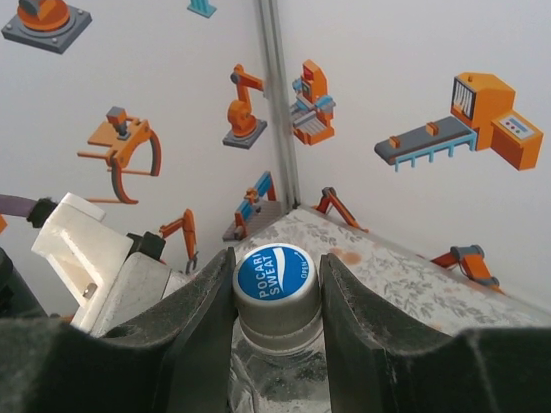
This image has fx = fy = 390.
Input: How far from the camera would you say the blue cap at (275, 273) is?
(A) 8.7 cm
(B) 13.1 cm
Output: (B)
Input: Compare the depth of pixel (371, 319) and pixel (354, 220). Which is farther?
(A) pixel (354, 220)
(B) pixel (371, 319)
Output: (A)
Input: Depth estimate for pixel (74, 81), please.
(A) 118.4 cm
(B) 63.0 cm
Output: (B)
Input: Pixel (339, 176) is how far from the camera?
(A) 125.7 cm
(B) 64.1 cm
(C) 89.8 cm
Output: (C)
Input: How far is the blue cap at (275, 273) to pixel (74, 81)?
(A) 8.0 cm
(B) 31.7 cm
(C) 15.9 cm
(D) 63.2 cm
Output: (D)
